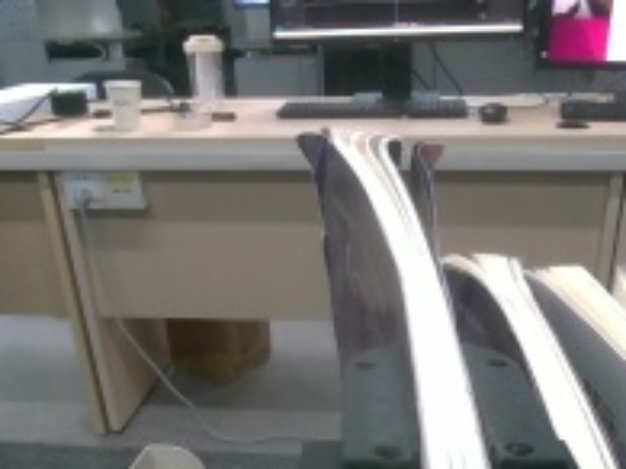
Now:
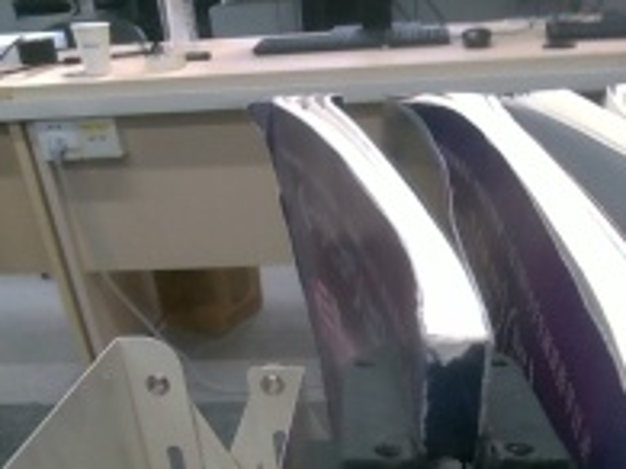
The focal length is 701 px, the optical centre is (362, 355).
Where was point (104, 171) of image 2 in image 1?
[125, 221]
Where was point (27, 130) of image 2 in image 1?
[54, 179]
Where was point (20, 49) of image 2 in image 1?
[54, 101]
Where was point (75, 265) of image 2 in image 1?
[90, 310]
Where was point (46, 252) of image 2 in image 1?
[63, 296]
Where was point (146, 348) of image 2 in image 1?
[173, 456]
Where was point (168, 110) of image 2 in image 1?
[192, 168]
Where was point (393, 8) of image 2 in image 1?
[413, 78]
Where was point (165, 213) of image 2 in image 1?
[182, 265]
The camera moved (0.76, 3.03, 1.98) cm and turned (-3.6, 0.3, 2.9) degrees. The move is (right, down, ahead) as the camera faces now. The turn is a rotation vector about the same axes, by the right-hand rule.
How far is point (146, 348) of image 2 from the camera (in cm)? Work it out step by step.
In image 1: (173, 456)
Lens distortion: small
Without the rotation = (173, 456) rotated by (3.6, -0.3, -2.9) degrees = (175, 421)
Parallax in y = 421 − 348 = 73 px
Pixels from centre = 421 − 355 = 66 px
Depth = (focal length × move down − pixels from centre × move ahead) / parallax = (701 × 3.03 − 66 × 1.98) / 73 = (2124.03 − 130.68) / 73 = 1993.35 / 73 = 27.3 cm
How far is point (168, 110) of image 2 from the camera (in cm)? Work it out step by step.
In image 1: (192, 168)
Lens distortion: small
Without the rotation = (192, 168) rotated by (3.6, -0.3, -2.9) degrees = (174, 129)
Parallax in y = 129 − 110 = 19 px
Pixels from centre = 129 − 355 = -226 px
Depth = (focal length × move down − pixels from centre × move ahead) / parallax = (701 × 3.03 − (-226) × 1.98) / 19 = (2124.03 − (-447.48)) / 19 = 2571.51 / 19 = 135.3 cm
